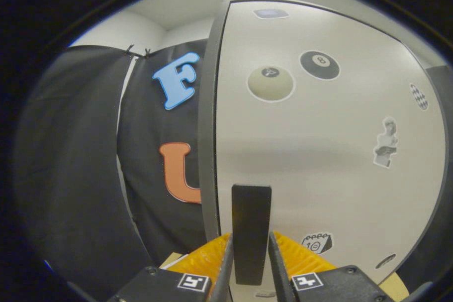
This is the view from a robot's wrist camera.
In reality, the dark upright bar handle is 1.2in wide.
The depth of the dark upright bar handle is 5.1in.
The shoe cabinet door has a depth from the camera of 5.7in.
